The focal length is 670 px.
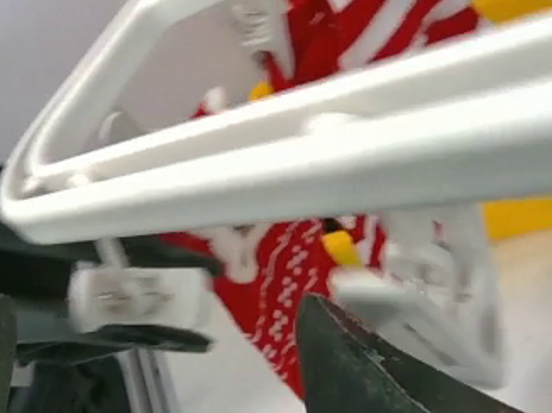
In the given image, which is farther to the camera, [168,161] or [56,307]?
[56,307]

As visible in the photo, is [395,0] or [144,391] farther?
[144,391]

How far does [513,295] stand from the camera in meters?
0.524

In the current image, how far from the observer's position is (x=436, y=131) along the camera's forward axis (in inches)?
3.73

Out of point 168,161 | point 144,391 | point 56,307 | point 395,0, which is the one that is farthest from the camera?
point 144,391

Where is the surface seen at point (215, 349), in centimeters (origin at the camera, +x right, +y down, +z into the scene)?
(-5.7, 13.4, 62.0)

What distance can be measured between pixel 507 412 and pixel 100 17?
0.650m

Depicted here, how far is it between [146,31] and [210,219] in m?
0.104

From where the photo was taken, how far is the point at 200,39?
71.8cm

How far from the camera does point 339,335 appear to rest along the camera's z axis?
0.117 m

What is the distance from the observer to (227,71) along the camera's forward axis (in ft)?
2.462

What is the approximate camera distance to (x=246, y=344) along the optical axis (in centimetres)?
60.8

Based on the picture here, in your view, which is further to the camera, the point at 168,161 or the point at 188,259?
the point at 188,259

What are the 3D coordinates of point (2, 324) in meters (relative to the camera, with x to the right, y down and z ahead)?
(-0.055, 0.024, 0.127)

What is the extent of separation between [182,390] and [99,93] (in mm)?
462

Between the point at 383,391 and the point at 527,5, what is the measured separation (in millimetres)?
620

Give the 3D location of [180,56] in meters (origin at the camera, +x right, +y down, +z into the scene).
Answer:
(-0.106, -0.164, 0.721)

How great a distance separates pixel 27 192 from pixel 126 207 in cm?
4.9

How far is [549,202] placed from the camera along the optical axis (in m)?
0.527

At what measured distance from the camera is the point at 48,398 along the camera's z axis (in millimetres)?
500

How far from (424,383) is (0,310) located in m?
0.080

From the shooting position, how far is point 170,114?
0.759 m

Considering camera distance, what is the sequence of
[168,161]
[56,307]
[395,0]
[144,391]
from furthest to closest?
[144,391] > [395,0] > [56,307] > [168,161]
